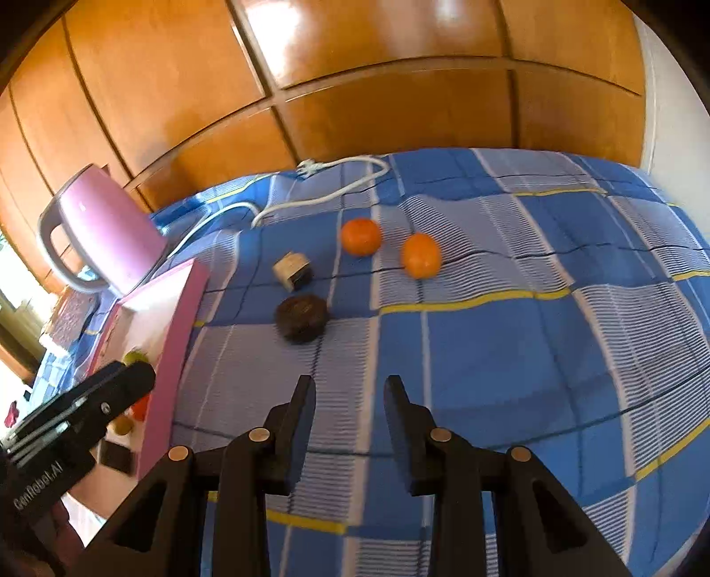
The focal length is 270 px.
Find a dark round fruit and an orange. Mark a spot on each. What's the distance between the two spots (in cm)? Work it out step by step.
Dark round fruit: pixel (301, 317), depth: about 20.5 cm
Orange: pixel (420, 255), depth: about 21.1 cm
Difference in the image plane: about 10.5 cm
Depth difference = 21.1 - 20.5 = 0.6 cm
Distance = sqrt(difference in the image plane^2 + depth difference^2) = sqrt(10.5^2 + 0.6^2) = 10.5 cm
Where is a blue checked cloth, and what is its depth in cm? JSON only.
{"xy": [558, 331], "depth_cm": 15.4}
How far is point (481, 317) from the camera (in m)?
0.18
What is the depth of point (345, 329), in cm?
21.2
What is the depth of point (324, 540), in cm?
11.3
